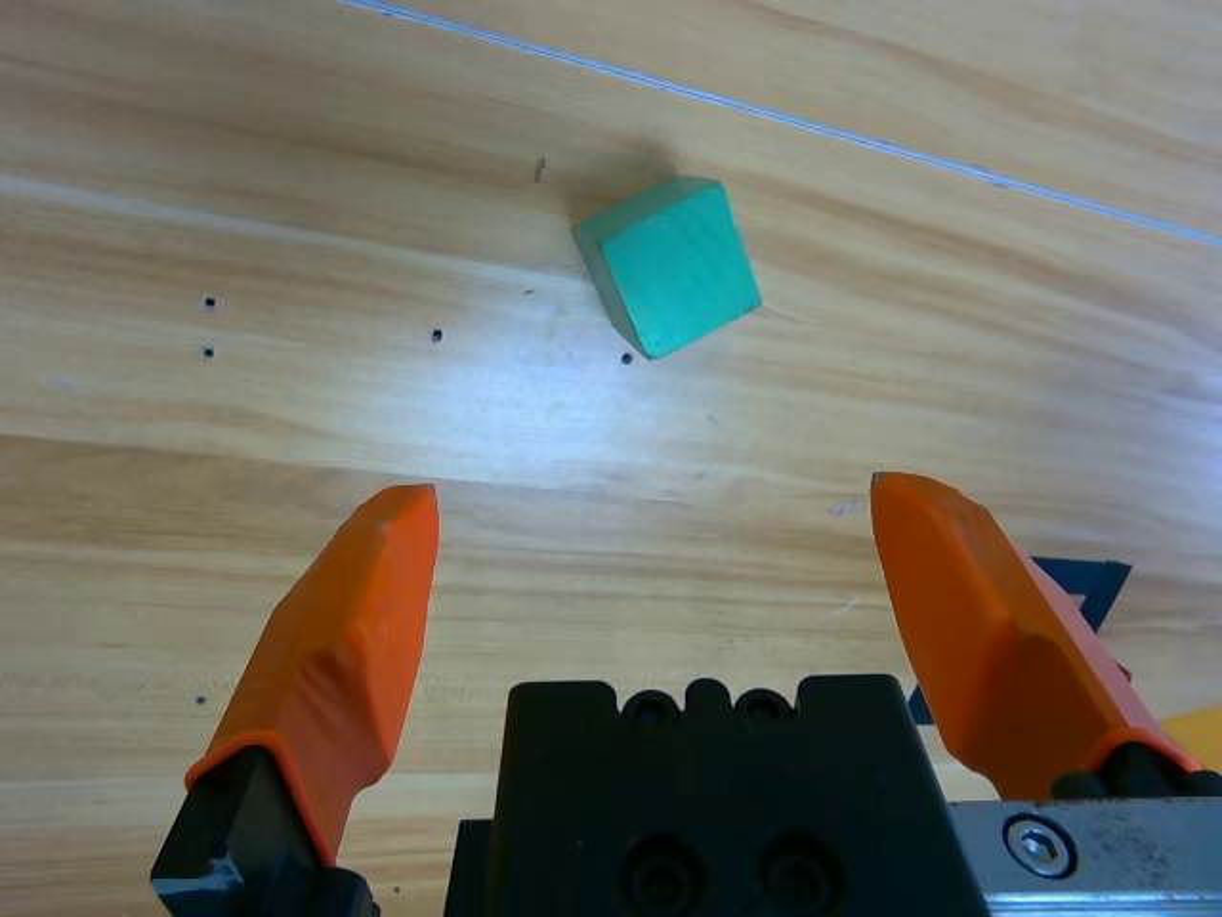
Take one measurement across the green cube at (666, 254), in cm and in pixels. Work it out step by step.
Physical size ~ 5.2 cm
Endpoints: (638, 192), (704, 335)
Size in the image = sqrt((704 - 638)**2 + (335 - 192)**2) = 157 px
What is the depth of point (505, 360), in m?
0.261
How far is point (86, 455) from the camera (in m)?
0.240
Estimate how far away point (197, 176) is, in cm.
21.8
